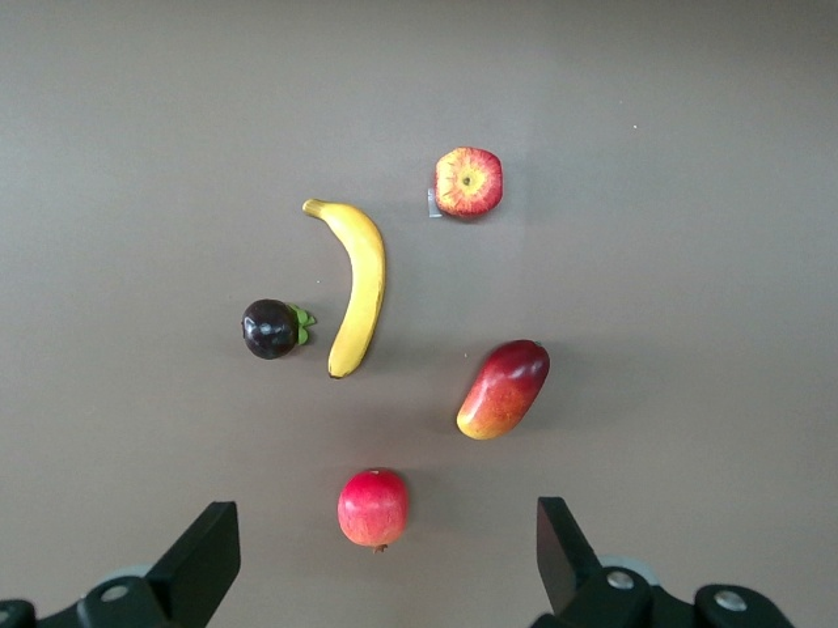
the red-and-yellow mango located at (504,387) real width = 6 cm
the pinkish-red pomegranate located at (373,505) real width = 8 cm
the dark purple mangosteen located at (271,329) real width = 7 cm
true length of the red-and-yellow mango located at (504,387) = 12 cm
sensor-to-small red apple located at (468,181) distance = 48 cm
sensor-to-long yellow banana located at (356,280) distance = 52 cm
